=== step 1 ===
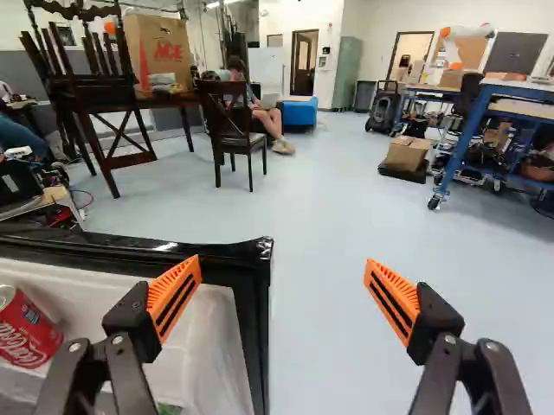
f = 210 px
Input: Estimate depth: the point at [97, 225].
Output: roughly 1.48m
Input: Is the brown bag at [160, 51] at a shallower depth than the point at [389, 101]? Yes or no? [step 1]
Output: yes
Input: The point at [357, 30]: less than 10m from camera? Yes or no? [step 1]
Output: yes
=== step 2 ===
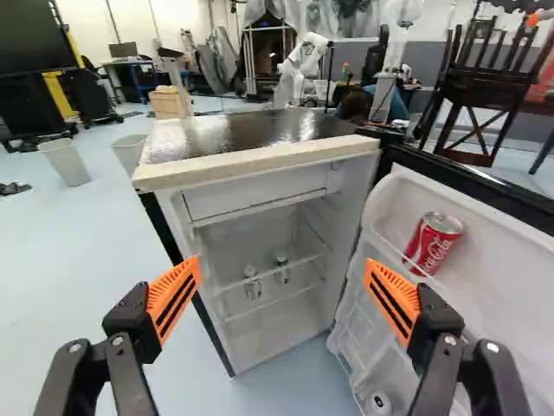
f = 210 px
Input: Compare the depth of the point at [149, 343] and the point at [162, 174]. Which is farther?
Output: the point at [162, 174]
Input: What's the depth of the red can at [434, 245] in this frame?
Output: roughly 0.32m
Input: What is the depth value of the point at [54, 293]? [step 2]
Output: roughly 0.97m
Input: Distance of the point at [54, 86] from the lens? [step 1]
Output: roughly 1.43m
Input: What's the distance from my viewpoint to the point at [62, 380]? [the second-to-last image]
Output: roughly 0.08m
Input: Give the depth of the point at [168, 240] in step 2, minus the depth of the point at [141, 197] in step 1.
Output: -1.47m
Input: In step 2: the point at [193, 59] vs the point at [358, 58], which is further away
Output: the point at [193, 59]
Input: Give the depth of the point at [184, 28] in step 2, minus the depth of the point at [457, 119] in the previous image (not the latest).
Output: 3.01m
